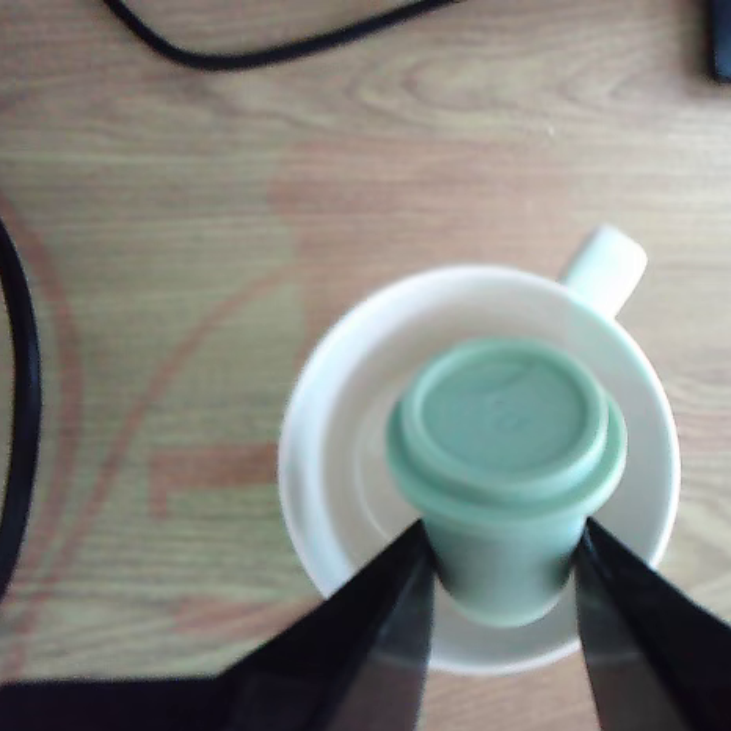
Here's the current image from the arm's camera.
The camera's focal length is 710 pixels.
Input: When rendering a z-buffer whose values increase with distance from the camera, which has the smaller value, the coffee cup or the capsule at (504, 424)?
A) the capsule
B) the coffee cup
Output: A
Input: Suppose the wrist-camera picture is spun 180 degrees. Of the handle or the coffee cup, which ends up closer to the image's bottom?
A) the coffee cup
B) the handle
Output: B
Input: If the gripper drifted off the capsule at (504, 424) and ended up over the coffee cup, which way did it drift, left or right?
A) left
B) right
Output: A
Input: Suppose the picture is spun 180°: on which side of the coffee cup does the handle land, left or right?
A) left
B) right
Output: A
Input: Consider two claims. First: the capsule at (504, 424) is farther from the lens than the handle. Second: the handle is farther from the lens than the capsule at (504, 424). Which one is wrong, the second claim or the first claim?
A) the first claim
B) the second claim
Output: A
